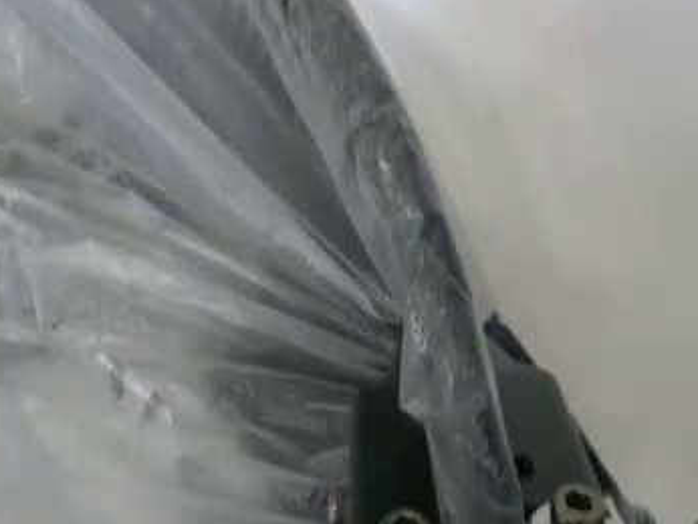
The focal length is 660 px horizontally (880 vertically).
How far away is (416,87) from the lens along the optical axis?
0.355 m

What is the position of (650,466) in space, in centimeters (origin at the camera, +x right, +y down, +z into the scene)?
(19.6, 10.0, 40.8)

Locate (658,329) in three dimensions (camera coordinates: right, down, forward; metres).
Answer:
(0.184, 0.030, 0.379)

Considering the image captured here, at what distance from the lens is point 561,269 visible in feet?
1.231

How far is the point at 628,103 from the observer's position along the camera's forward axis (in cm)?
34.4

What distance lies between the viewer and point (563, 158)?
357 mm

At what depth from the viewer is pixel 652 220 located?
36.1 cm

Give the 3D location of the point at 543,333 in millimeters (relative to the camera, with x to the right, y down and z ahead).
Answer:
(117, 33, 389)

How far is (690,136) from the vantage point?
34.4 cm

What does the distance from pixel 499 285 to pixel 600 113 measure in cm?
9.0

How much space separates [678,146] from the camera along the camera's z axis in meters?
0.347

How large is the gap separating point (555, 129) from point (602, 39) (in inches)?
1.57

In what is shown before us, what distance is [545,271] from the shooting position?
0.377m

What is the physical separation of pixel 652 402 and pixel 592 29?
177 millimetres

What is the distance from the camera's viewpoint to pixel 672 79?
0.338 meters

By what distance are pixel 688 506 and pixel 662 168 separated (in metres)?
0.180
